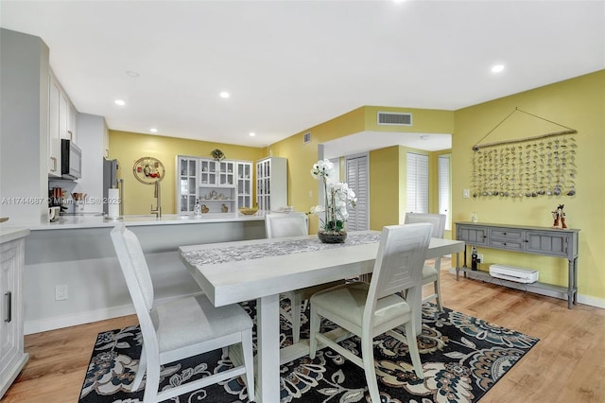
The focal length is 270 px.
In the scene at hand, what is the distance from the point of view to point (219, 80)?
2.99 m

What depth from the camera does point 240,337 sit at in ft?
4.79

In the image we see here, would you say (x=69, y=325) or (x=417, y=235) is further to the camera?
(x=69, y=325)

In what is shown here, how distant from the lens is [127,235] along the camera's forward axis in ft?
4.67

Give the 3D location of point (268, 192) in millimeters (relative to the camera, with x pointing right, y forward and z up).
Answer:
(-685, 5578, 183)

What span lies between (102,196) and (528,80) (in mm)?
5817

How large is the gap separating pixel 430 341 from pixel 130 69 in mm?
3676

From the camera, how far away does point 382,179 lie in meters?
5.51

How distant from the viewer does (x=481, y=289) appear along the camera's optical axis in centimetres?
338

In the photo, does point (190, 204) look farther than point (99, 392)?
Yes

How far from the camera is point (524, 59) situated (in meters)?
2.58

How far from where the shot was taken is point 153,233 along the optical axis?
8.87ft

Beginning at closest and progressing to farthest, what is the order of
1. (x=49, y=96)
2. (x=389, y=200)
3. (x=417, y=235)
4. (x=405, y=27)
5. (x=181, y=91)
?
(x=417, y=235) → (x=405, y=27) → (x=49, y=96) → (x=181, y=91) → (x=389, y=200)

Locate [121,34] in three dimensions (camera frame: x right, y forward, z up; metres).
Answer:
(-1.43, 2.16, 1.32)

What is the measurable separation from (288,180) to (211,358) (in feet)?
13.3

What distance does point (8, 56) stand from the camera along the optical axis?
6.90 feet

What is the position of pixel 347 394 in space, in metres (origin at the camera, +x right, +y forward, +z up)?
(0.26, 1.55, -1.09)

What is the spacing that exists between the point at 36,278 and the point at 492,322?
157 inches

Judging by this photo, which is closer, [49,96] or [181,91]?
[49,96]

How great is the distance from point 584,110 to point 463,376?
3102 millimetres

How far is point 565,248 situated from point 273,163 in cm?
440

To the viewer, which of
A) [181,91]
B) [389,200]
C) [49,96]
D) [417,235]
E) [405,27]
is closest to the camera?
[417,235]

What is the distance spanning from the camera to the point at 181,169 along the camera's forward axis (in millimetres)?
5492
